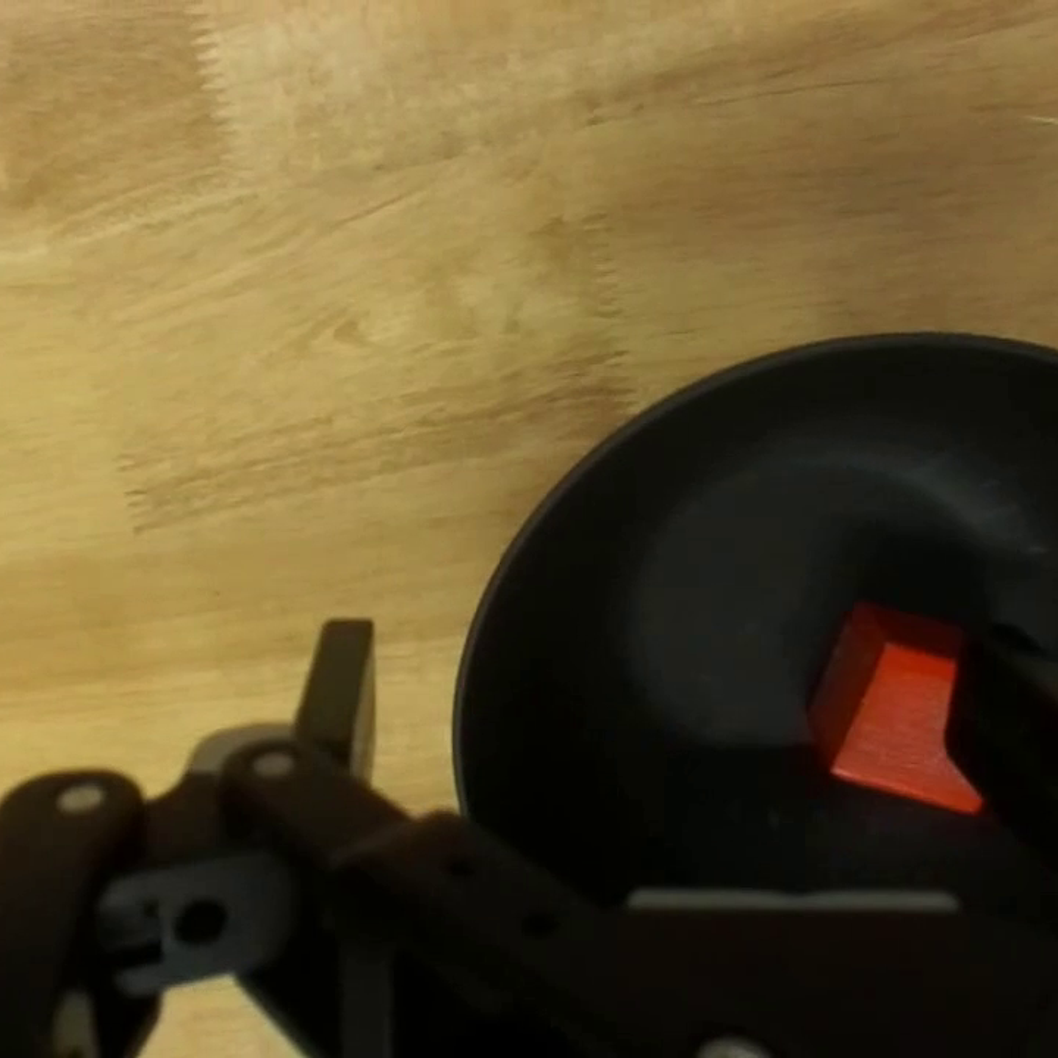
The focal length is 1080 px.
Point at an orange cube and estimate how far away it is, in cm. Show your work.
Position in the image: (908, 711)
Edge pixels: (888, 793), (935, 621)
Size in the image = sqrt((935 - 888)**2 + (793 - 621)**2) = 178 px
Actual size ~ 4.2 cm
Distance from the camera = focal length * actual size / size in the image = 1080 * 4.2 / 178 = 25.5 cm
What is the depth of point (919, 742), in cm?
24.8
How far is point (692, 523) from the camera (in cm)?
26.9
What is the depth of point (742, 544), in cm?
26.9
